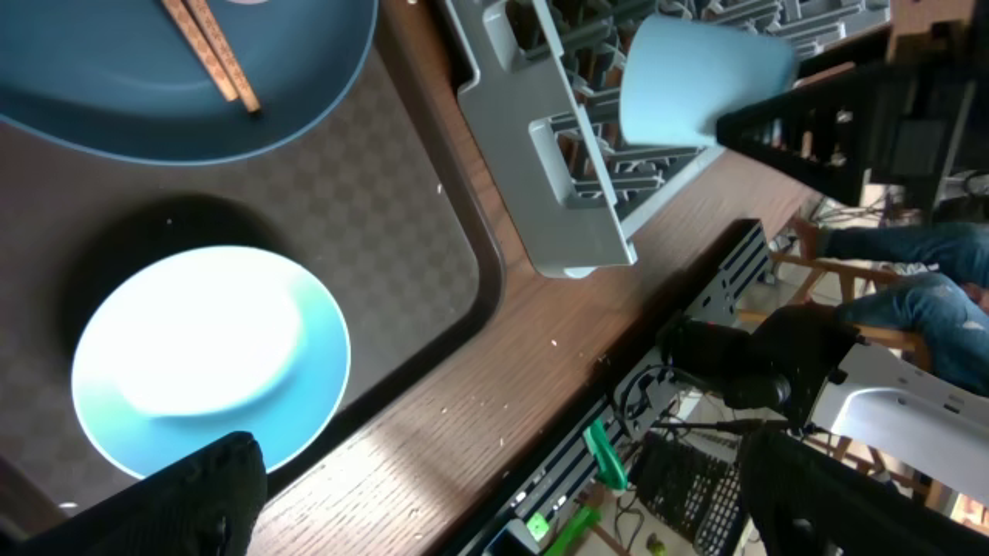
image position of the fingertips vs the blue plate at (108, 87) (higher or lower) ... lower
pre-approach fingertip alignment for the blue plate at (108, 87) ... left: 0.187 metres / up: 0.050 metres
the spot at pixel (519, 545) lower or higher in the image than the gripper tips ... lower
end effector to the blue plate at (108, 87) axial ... 0.184 metres
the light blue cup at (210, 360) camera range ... 0.277 metres
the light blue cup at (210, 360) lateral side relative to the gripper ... left
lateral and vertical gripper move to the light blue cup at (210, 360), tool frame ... left: 0.159 metres / down: 0.091 metres
